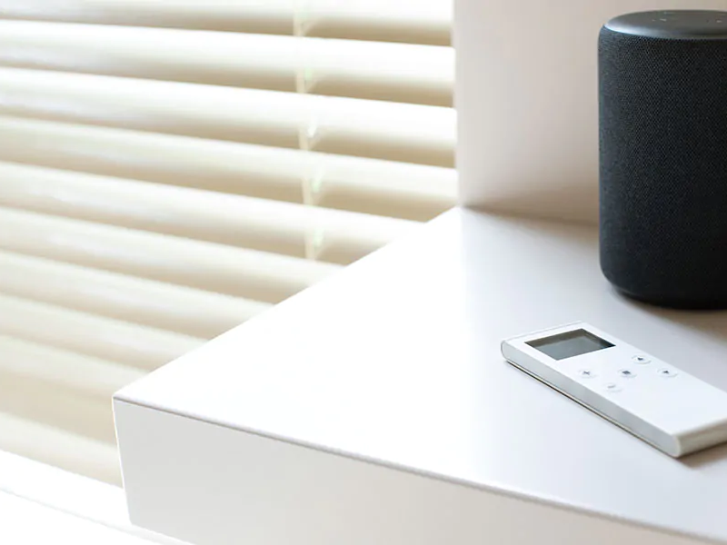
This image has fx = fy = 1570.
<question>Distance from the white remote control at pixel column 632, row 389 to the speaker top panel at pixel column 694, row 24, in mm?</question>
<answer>210 millimetres</answer>
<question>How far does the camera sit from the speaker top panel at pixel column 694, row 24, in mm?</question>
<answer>825 millimetres</answer>
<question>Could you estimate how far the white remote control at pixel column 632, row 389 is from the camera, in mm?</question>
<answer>735 millimetres</answer>
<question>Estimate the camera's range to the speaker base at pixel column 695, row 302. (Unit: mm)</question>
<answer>838 millimetres</answer>
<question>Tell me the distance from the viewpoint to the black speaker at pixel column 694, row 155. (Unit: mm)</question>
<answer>820 millimetres</answer>
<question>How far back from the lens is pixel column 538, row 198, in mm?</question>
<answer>1010 millimetres</answer>
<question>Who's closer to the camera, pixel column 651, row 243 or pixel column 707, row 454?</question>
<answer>pixel column 707, row 454</answer>
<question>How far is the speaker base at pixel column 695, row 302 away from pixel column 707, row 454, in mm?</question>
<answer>153 millimetres</answer>
